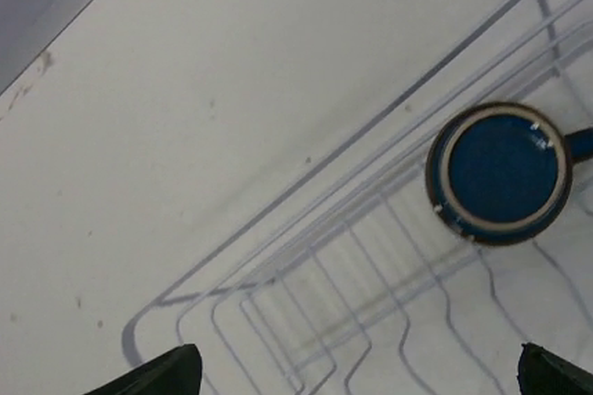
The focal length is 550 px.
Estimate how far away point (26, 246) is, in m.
0.480
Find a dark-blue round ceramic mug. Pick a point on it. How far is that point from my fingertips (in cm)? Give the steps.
Where the fingertips would meet: pixel (355, 342), depth ≈ 14.9 cm
Dark-blue round ceramic mug: pixel (502, 163), depth ≈ 22.6 cm
Forward = object depth − fingertip depth = 22.6 − 14.9 = 7.7 cm
Right of the fingertips ≈ 6.0 cm
Down from the fingertips ≈ -6.5 cm
Distance = √(forward² + right² + down²) = √(7.7² + 6.0² + (-6.5)²) = 11.7 cm
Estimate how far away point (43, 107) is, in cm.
43.9
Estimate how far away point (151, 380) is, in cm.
11.7
